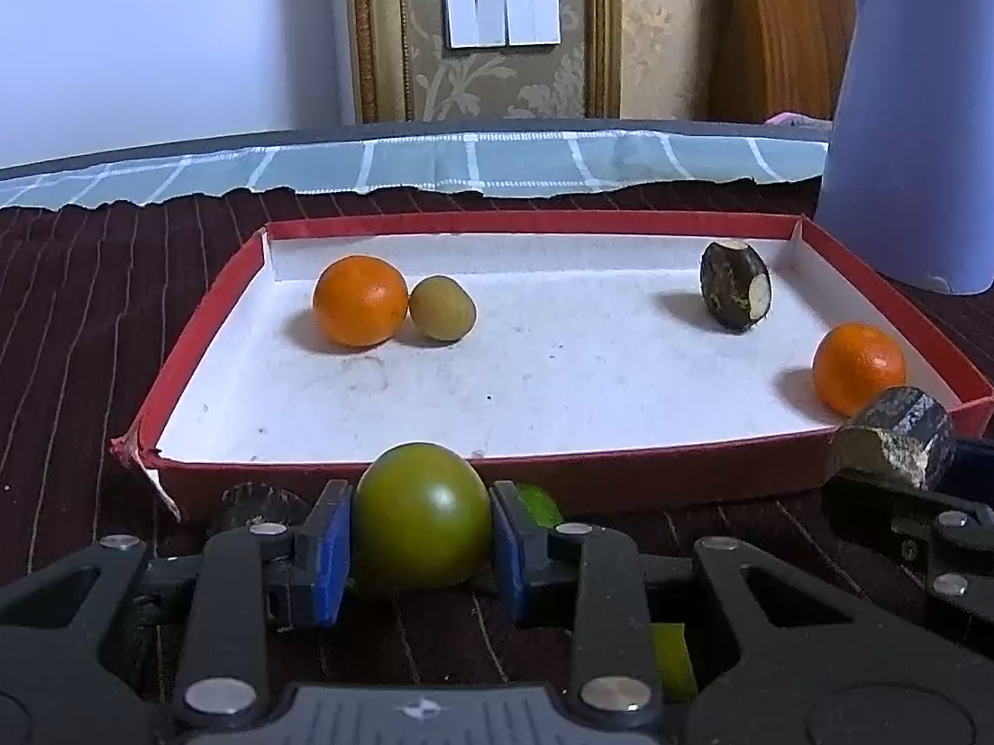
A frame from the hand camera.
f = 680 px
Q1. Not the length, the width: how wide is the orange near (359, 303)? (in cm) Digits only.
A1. 4.2

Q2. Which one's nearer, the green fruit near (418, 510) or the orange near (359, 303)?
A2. green fruit

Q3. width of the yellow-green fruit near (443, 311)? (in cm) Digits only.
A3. 3.0

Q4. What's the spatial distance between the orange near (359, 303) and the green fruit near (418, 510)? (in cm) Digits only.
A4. 16.6

